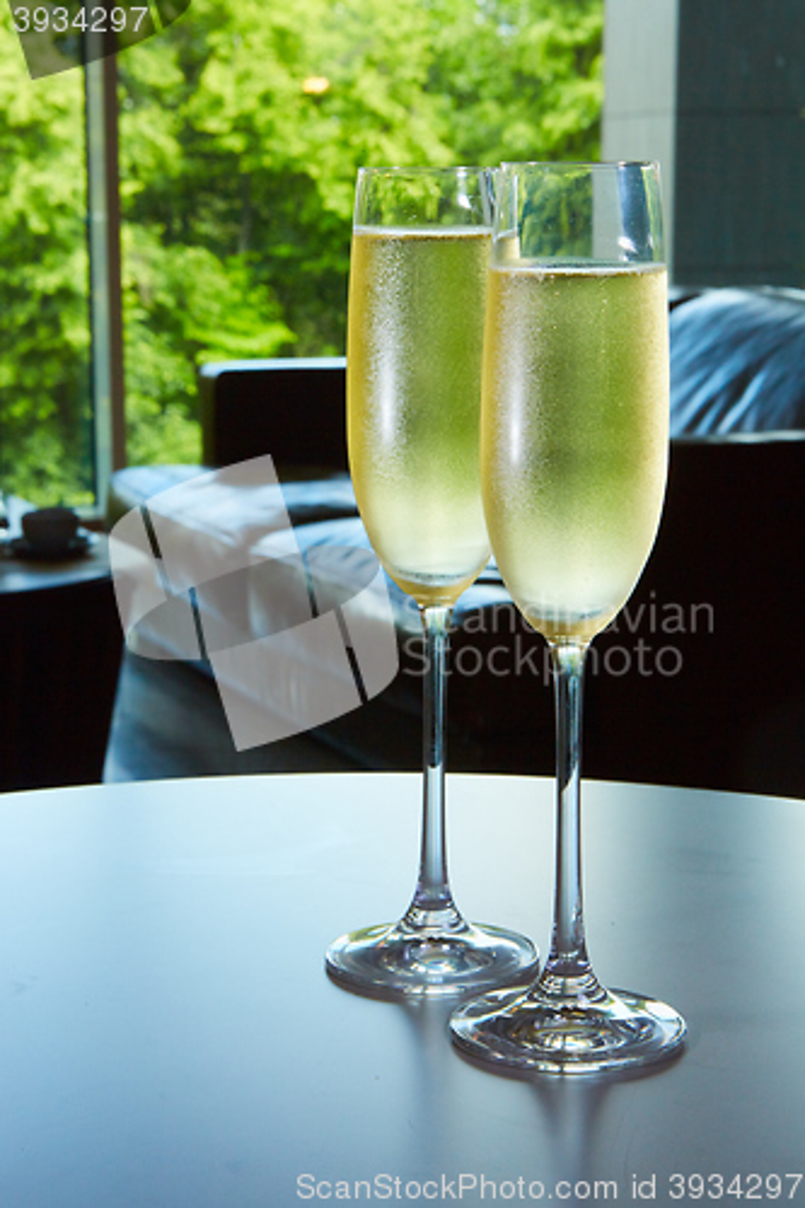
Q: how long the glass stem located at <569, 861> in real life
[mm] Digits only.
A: 94
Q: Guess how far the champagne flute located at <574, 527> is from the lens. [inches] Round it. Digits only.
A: 24
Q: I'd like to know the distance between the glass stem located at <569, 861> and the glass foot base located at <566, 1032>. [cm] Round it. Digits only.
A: 4
